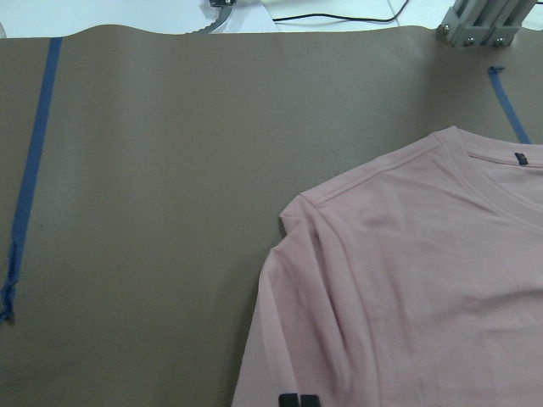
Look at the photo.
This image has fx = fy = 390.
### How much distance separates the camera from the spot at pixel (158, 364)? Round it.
Approx. 9 in.

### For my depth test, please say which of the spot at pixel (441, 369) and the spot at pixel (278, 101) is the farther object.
The spot at pixel (278, 101).

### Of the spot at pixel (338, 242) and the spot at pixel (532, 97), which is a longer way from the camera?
The spot at pixel (532, 97).

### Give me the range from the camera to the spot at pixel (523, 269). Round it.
Approx. 11 in.

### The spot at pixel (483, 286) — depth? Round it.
Approx. 11 in.

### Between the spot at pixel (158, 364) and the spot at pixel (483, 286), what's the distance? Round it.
Approx. 9 in.

